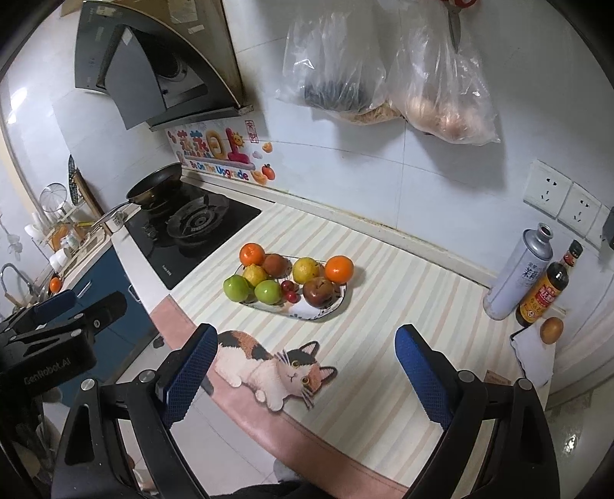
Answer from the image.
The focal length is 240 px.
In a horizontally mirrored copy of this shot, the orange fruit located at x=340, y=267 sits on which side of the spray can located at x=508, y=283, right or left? right
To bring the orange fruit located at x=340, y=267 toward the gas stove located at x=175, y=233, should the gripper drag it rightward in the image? no
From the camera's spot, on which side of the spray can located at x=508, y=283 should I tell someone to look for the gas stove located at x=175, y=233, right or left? left
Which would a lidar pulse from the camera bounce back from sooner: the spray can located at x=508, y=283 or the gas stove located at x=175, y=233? the spray can
